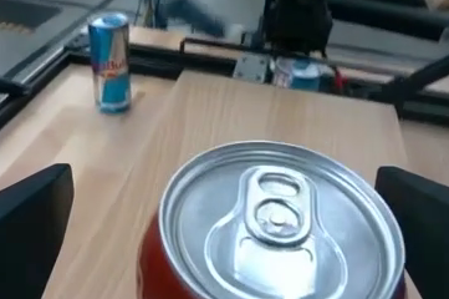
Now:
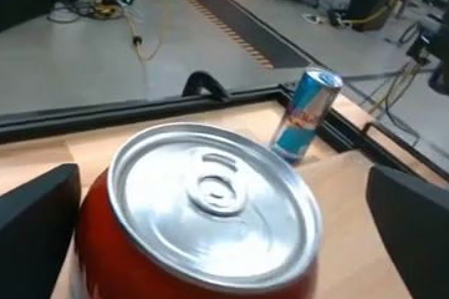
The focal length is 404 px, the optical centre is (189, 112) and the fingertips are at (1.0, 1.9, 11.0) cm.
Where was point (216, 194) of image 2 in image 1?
[277, 221]
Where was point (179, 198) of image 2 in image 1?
[238, 236]
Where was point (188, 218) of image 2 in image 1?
[253, 257]
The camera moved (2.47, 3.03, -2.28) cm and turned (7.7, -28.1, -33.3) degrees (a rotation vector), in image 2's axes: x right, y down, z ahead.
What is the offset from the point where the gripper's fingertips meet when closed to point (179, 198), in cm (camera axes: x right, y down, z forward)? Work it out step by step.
In image 1: (238, 236)
Lens distortion: small
Corrected for the turn = (238, 236) rotated by (-7.7, 28.1, 33.3) degrees = (348, 393)
Parallax in y = 393 − 198 = 195 px
Pixels from centre = 393 − 112 = 281 px
Depth = (focal length × move down − pixels from centre × move ahead) / parallax = (404 × 3.03 − 281 × (-2.28)) / 195 = (1224.12 − (-640.68)) / 195 = 1864.8 / 195 = 9.6 cm
Right of the camera = (x − centre x) × depth / focal length = (179 − 189) × 9.6 / 404 = -0.2 cm
Down from the camera = (y − centre y) × depth / focal length = (198 − 112) × 9.6 / 404 = 2.0 cm
From the fingertips = (right, down, depth) − fingertips = (-0.2, 2.0, 9.6) − (1.0, 1.9, 11.0) = (-1.2, 0.1, -1.4) cm
Between the fingers? yes
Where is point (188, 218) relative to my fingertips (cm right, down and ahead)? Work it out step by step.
In image 1: (253, 257)
Lens distortion: small
Corrected for the turn = (253, 257) rotated by (-7.7, 28.1, 33.3) degrees = (350, 429)
Parallax in y = 429 − 218 = 211 px
Pixels from centre = 429 − 112 = 317 px
Depth = (focal length × move down − pixels from centre × move ahead) / parallax = (404 × 3.03 − 317 × (-2.28)) / 211 = (1224.12 − (-722.76)) / 211 = 1946.88 / 211 = 9.2 cm
Right of the camera = (x − centre x) × depth / focal length = (188 − 189) × 9.2 / 404 = 0.0 cm
Down from the camera = (y − centre y) × depth / focal length = (218 − 112) × 9.2 / 404 = 2.4 cm
From the fingertips = (right, down, depth) − fingertips = (0.0, 2.4, 9.2) − (1.0, 1.9, 11.0) = (-1.0, 0.5, -1.8) cm
Between the fingers? yes
